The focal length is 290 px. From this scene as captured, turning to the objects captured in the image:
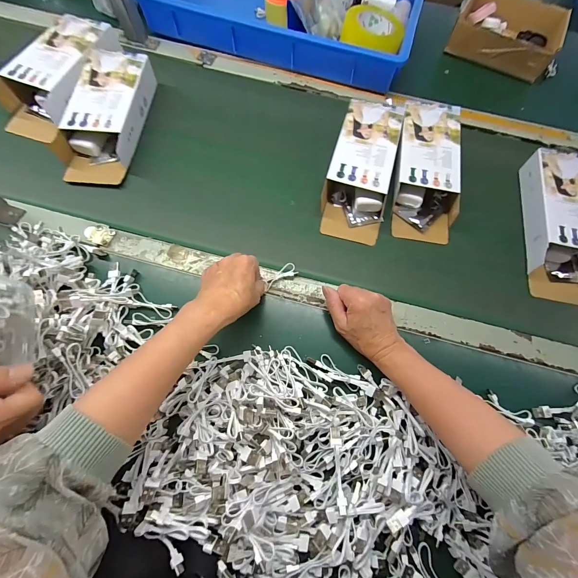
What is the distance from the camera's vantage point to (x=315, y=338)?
41.7cm

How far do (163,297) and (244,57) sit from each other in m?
0.516

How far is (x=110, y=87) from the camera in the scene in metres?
0.515

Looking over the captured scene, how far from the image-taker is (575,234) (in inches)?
16.44

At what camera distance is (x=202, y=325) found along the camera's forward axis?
1.003 ft

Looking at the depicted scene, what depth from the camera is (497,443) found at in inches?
10.04

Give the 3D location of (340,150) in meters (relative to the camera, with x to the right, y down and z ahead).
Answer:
(0.085, -0.226, 0.478)

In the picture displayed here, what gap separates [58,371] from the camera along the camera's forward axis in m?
0.353

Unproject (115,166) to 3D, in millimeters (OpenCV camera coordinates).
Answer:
(-292, -208, 514)

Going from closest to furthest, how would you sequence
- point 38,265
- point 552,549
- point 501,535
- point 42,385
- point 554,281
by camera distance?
point 552,549 < point 501,535 < point 42,385 < point 38,265 < point 554,281

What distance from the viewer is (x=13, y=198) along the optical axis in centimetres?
47.8

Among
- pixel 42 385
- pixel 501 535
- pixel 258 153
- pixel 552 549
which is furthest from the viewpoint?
pixel 258 153

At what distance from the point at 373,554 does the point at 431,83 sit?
900mm

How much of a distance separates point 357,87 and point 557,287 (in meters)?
0.510

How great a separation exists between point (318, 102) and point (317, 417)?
55.4 cm

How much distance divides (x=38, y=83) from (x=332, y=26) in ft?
1.844

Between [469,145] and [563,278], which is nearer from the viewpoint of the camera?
[563,278]

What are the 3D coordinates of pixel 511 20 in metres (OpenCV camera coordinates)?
(0.535, -0.643, 0.681)

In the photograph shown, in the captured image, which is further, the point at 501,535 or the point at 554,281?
the point at 554,281

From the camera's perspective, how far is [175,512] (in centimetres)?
31.6

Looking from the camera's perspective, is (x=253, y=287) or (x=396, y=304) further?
(x=396, y=304)

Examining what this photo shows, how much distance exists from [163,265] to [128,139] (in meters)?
0.232

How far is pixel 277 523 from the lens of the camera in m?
0.312
